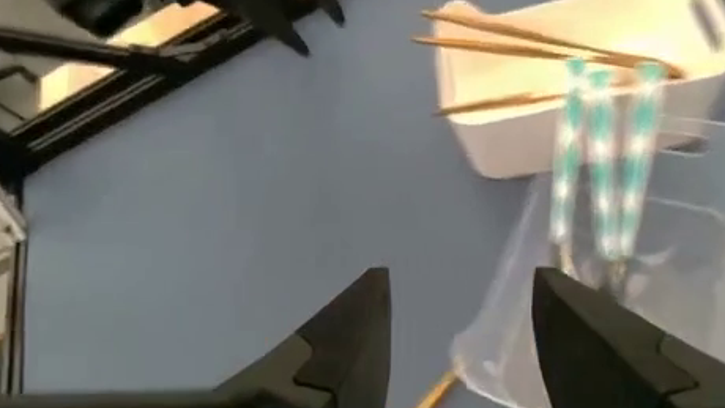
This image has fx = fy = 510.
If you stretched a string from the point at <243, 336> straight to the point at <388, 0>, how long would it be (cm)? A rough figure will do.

Roughly 40 cm

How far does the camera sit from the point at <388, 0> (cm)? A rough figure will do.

Roughly 59 cm

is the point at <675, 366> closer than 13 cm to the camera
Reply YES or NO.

YES

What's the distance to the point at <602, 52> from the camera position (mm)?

Roughly 419 mm

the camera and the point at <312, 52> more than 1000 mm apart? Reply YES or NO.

NO

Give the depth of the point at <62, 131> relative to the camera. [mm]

Roughly 649 mm

